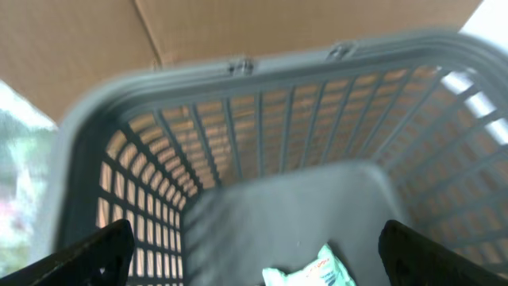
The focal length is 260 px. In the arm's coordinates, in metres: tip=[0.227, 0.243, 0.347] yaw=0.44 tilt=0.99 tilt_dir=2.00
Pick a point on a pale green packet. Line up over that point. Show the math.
Pale green packet: pixel (325, 273)
Going straight down, the gripper lands at: (251, 279)
Error right in the picture: about 0.100 m
Error up in the picture: about 0.007 m
Picture right, in the arm's axes = (cos(yaw), sin(yaw)) = (cos(0.44), sin(0.44)) = (0.905, 0.426)
Picture up, in the arm's axes = (-sin(yaw), cos(yaw)) = (-0.426, 0.905)
Move = error right * picture right + error up * picture up = 0.100 * (0.905, 0.426) + 0.007 * (-0.426, 0.905) = (0.088, 0.049) m
New position = tip + move = (0.227, 0.243) + (0.088, 0.049) = (0.315, 0.292) m
Distance to move = sqrt(0.088^2 + 0.049^2) = 0.101 m
Lined up to begin with (within 0.02 m)? 0.101 >= 0.02, so no
